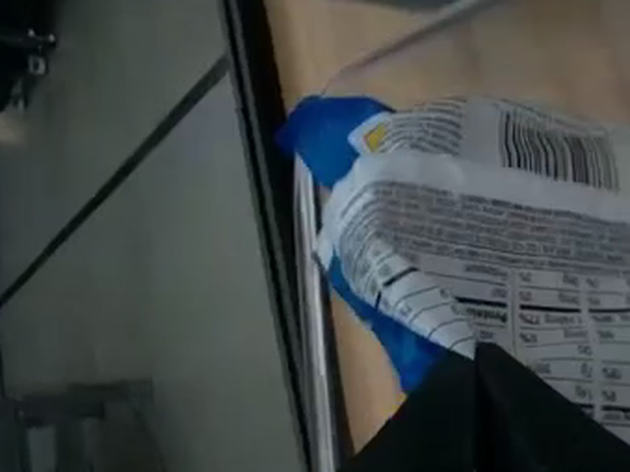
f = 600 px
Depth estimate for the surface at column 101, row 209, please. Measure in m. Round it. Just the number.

2.6

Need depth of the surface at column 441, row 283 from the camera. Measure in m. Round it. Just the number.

0.1

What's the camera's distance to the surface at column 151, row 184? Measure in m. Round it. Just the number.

2.3

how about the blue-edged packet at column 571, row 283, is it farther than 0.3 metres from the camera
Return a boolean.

false

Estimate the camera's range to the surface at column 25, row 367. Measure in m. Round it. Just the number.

3.2

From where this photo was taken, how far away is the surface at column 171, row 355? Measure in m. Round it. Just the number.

2.2

